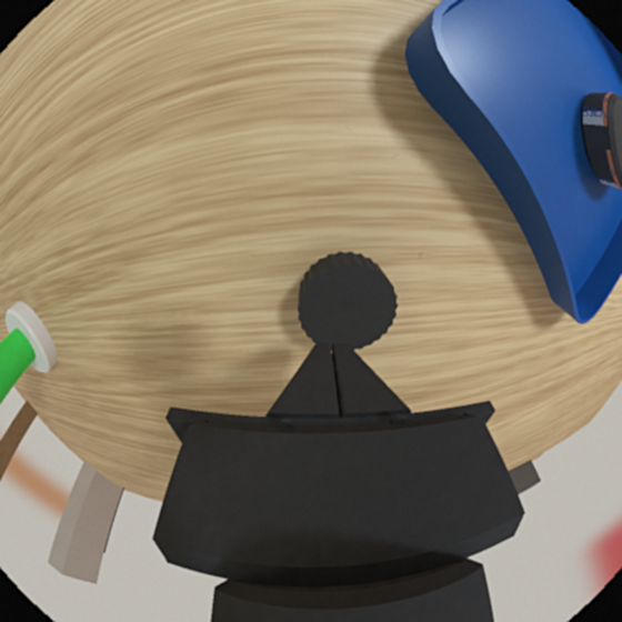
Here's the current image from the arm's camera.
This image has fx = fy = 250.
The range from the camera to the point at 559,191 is 0.104 m.
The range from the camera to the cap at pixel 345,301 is 0.129 m.
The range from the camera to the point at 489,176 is 0.109 m.
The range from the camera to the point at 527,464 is 1.328 m.
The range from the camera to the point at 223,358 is 0.176 m.
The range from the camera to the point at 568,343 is 0.188 m.
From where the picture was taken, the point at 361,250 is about 0.136 m away.
